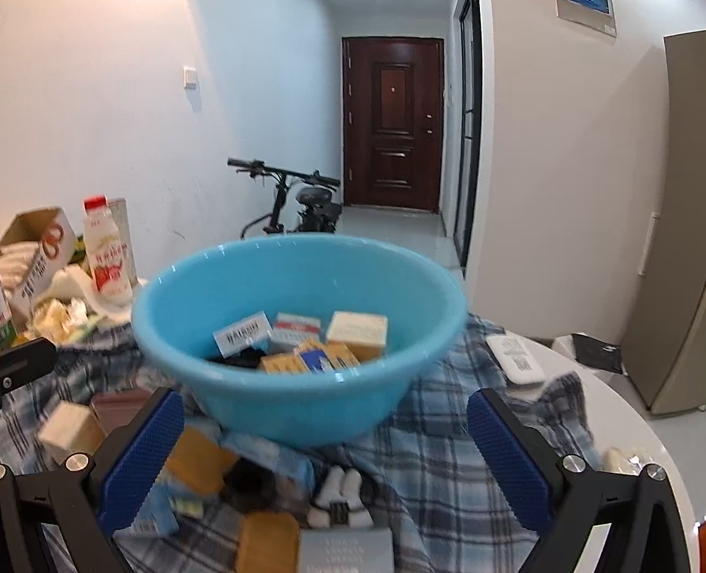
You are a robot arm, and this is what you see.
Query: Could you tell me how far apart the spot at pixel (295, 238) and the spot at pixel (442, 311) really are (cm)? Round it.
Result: 23 cm
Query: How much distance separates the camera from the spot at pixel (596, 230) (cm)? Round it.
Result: 127 cm
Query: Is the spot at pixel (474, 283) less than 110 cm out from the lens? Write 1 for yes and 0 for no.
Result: 0
